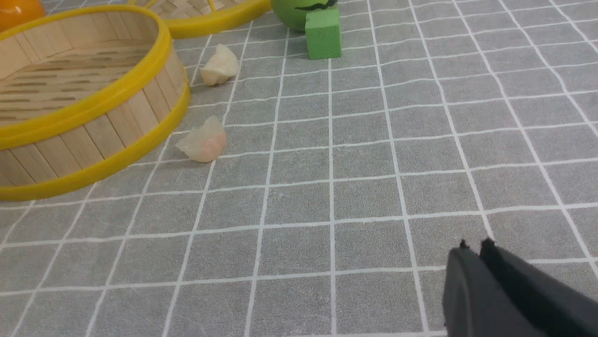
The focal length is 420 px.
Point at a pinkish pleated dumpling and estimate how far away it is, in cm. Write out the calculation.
Position in the image: (202, 144)
Edges: (189, 157), (222, 127)
Size in the image = √((222 - 189)² + (157 - 127)²) = 45 px
Actual size ≈ 3.7 cm
Depth = focal length × actual size / size in the image = 420 × 3.7 / 45 = 34.5 cm
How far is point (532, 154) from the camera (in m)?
0.300
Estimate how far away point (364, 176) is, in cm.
31.2
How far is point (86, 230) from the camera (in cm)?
32.0
